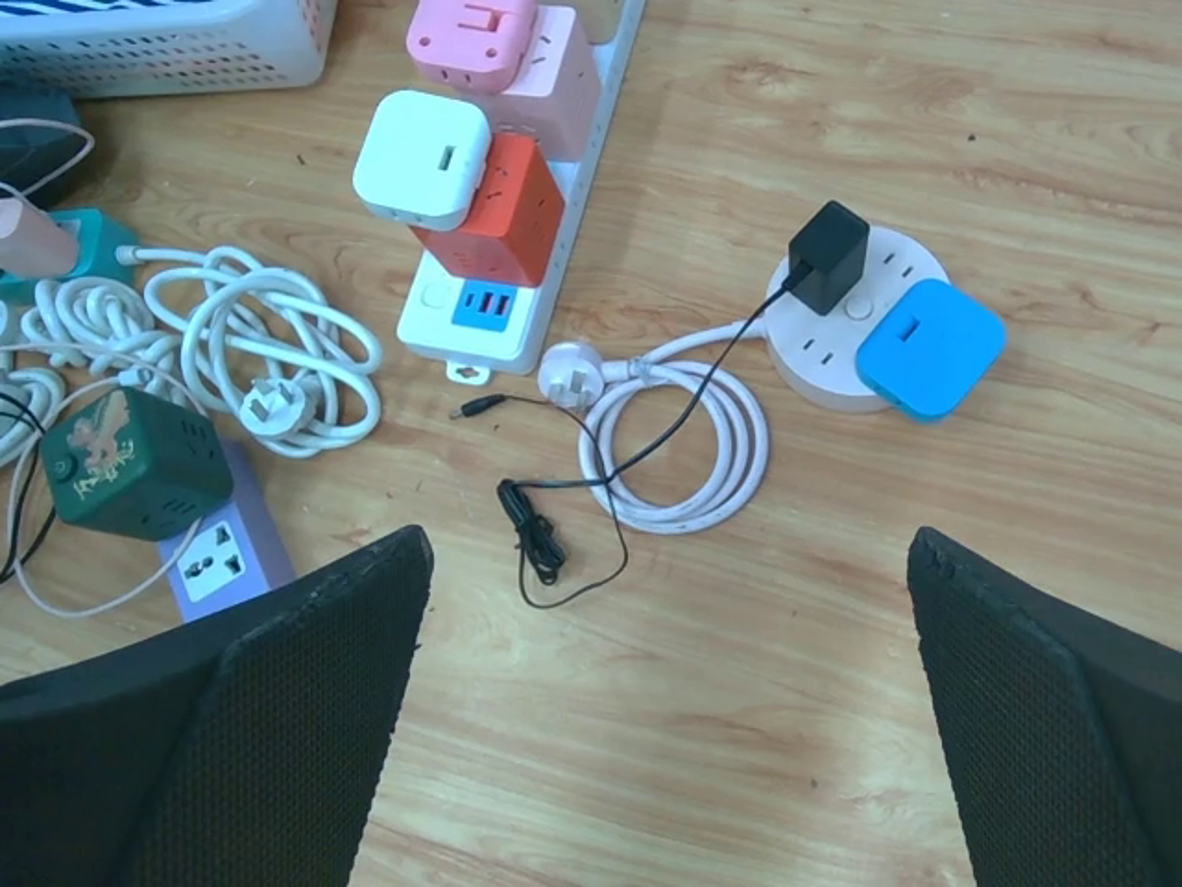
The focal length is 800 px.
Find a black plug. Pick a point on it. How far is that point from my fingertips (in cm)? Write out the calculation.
Where the fingertips would meet: pixel (666, 543), depth: about 14.9 cm
Black plug: pixel (828, 257), depth: about 38.2 cm
Forward = object depth - fingertip depth = 38.2 - 14.9 = 23.3 cm
Right of the fingertips: about 6.8 cm
Down from the fingertips: about -10.6 cm
Distance = sqrt(forward^2 + right^2 + down^2) = sqrt(23.3^2 + 6.8^2 + (-10.6)^2) = 26.5 cm
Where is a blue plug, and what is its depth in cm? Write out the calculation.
Location: (929, 348)
Opposite edges: (888, 400), (972, 299)
Size in the image = sqrt((972 - 888)^2 + (400 - 299)^2) = 131 px
Physical size: about 6.8 cm
Depth = focal length * physical size / size in the image = 800 * 6.8 / 131 = 41.5 cm
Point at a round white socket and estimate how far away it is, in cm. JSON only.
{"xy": [808, 361], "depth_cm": 42.0}
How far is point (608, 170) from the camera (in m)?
0.503
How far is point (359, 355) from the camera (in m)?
0.486
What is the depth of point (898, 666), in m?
0.398
